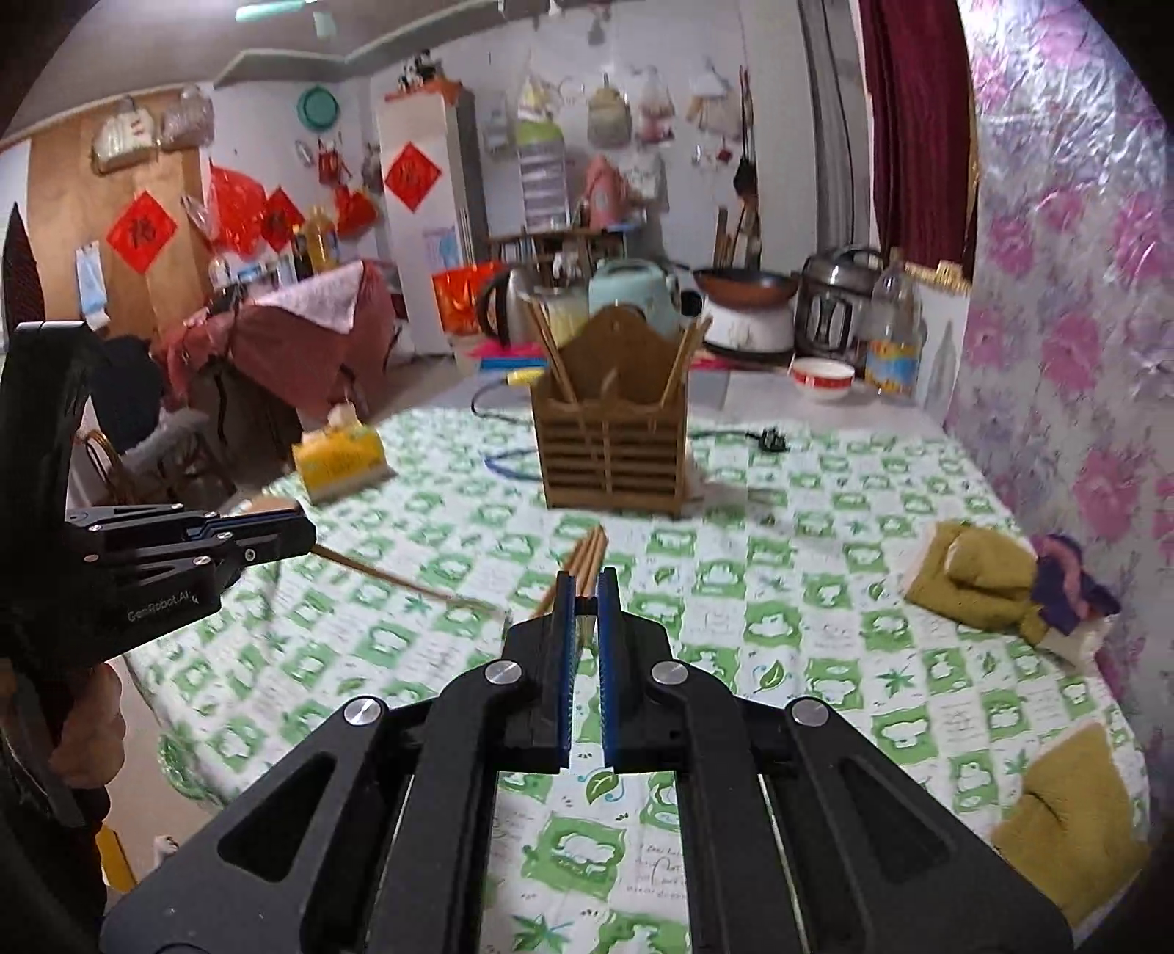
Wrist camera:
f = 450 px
Question: Let's figure out how wide the slatted wooden utensil holder at pixel x=613, y=445 is. (Unit: inches) Answer in JSON.
Answer: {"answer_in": 5.7}

Question: distance from the slatted wooden utensil holder at pixel x=613, y=445 to the yellow tissue pack at pixel x=340, y=459, in inches? Answer in JSON.
Answer: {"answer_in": 13.6}

Question: What's the camera's distance to the slatted wooden utensil holder at pixel x=613, y=445, in inches? Answer in JSON.
Answer: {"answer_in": 17.0}

Question: Figure out the length of the slatted wooden utensil holder at pixel x=613, y=445. (Unit: inches) Answer in JSON.
Answer: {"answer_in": 8.1}

